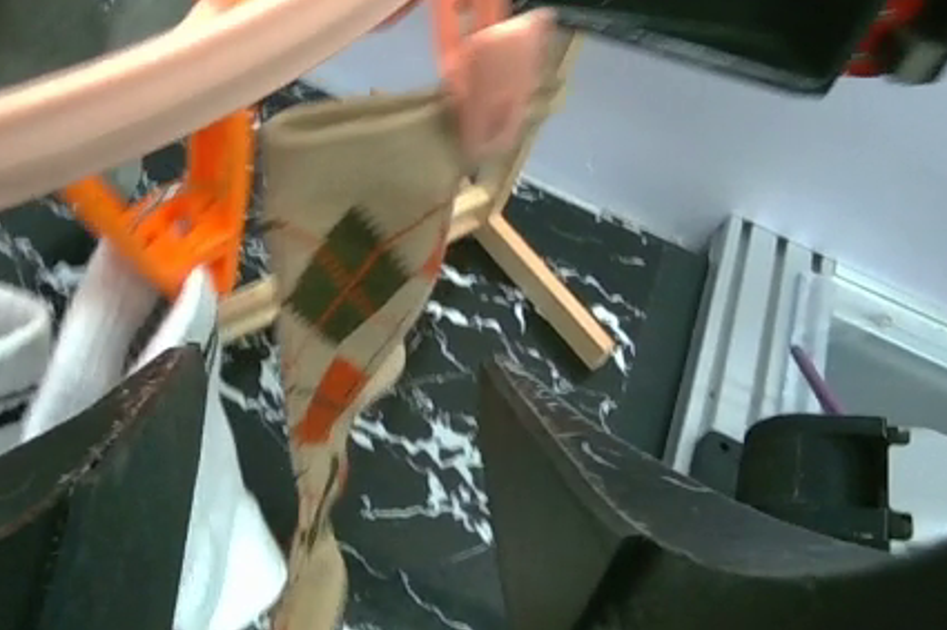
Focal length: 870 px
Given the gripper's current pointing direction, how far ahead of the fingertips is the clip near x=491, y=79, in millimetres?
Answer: approximately 58 millimetres
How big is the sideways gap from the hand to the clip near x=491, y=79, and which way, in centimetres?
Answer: 2.9 centimetres to the right
